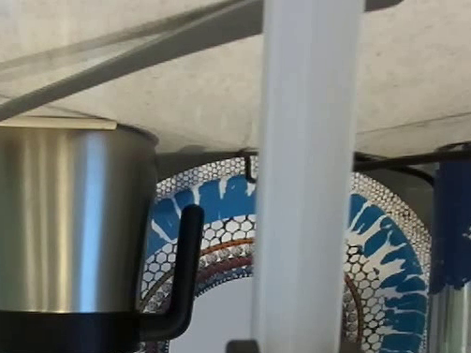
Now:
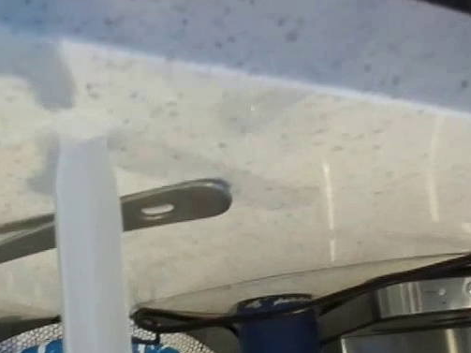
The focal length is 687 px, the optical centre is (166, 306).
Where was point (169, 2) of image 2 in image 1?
out of view
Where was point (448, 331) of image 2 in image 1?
out of view
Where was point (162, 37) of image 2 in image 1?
out of view
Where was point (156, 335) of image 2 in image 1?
hidden
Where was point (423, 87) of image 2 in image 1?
out of view
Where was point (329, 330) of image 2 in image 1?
out of view
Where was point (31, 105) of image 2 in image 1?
out of view
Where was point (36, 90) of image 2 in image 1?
out of view
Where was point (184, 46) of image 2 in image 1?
out of view
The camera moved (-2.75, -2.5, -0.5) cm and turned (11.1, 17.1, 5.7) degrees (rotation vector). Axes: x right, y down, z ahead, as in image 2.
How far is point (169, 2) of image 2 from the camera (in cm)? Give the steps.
Match in image 1: out of view, so can't triangulate
Depth ≈ 16.9 cm
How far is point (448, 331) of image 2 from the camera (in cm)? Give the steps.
Match in image 1: out of view, so can't triangulate
Depth ≈ 69.2 cm
